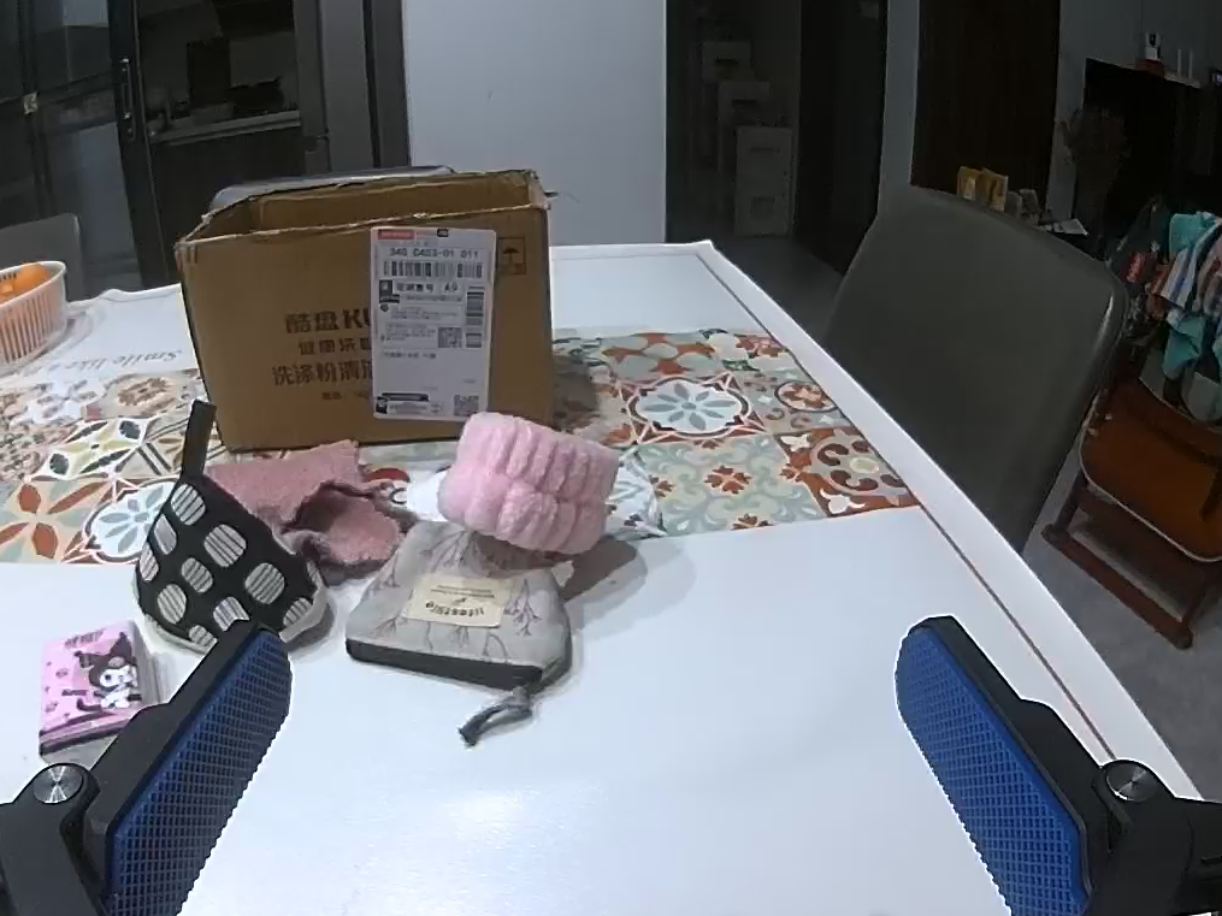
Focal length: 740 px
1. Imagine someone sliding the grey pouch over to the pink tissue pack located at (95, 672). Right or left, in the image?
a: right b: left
b
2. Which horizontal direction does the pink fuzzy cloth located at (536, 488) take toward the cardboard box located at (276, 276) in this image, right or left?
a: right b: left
b
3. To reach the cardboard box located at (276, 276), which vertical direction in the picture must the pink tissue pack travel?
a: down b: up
b
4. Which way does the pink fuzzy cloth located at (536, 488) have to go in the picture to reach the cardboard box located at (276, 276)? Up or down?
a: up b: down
a
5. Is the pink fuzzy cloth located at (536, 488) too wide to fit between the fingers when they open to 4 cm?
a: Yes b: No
a
